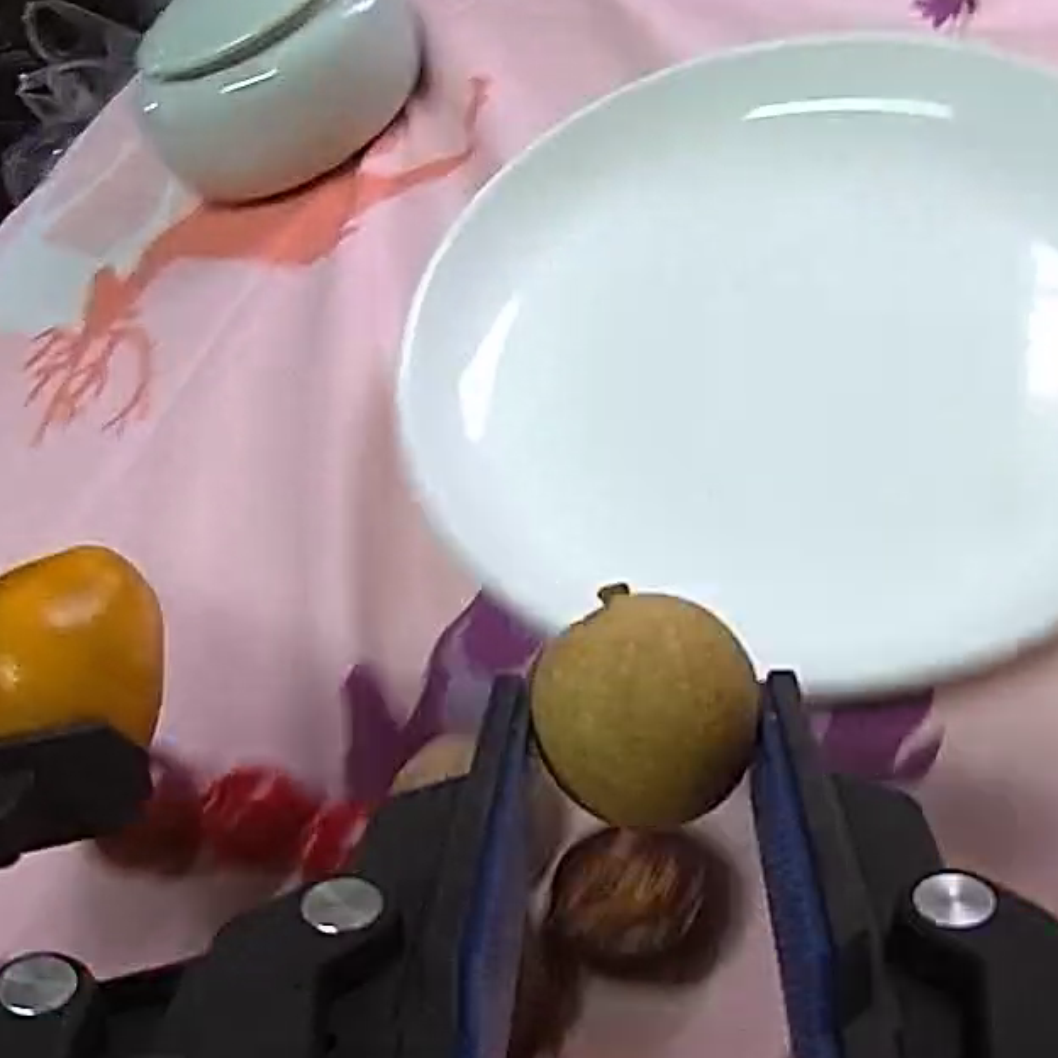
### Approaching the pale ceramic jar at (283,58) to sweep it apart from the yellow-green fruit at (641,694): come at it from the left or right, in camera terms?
right

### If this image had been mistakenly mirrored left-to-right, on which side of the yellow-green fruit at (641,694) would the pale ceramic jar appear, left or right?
right

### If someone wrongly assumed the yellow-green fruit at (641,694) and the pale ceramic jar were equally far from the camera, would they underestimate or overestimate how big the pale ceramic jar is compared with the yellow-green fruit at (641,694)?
underestimate

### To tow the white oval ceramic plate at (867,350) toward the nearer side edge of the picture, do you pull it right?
yes

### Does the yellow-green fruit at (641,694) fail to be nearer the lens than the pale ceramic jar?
no

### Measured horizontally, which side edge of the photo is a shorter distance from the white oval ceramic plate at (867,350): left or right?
right

